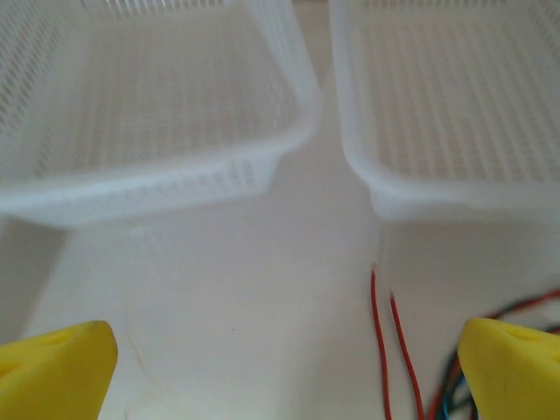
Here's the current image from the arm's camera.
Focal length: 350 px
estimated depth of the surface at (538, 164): 29.6 centimeters.
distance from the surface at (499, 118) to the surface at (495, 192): 19.8 centimeters.
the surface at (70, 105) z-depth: 35.2 centimeters.
